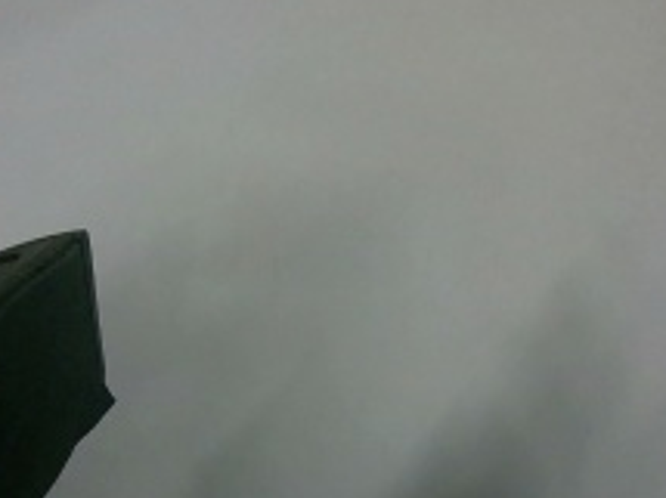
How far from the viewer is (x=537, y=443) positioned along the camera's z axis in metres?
0.135

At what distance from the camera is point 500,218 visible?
0.527 feet

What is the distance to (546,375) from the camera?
0.466 feet

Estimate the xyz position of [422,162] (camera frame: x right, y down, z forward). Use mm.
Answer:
(23, -22, 166)

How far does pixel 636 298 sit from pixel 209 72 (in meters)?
0.119

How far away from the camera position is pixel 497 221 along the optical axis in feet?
0.524

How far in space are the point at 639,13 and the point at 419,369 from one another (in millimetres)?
140

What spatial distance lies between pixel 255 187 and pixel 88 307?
7.7cm

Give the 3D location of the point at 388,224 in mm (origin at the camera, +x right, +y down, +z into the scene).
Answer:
(13, -6, 157)

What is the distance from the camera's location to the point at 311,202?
0.157 metres

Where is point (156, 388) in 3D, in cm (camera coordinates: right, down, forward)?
(-3.4, 2.7, 13.3)

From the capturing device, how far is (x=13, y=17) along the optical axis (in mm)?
177

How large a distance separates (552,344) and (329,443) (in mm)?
53

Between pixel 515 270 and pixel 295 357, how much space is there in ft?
0.179

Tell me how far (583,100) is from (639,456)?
0.317ft

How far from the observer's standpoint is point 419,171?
0.541 ft

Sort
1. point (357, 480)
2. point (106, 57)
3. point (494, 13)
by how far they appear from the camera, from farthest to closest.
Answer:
point (494, 13), point (106, 57), point (357, 480)

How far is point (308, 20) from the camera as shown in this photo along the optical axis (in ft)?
0.613

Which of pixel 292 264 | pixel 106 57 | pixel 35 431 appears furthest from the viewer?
pixel 106 57

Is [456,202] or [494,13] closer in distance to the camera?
[456,202]

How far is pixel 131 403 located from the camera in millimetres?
132

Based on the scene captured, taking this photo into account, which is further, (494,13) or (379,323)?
(494,13)
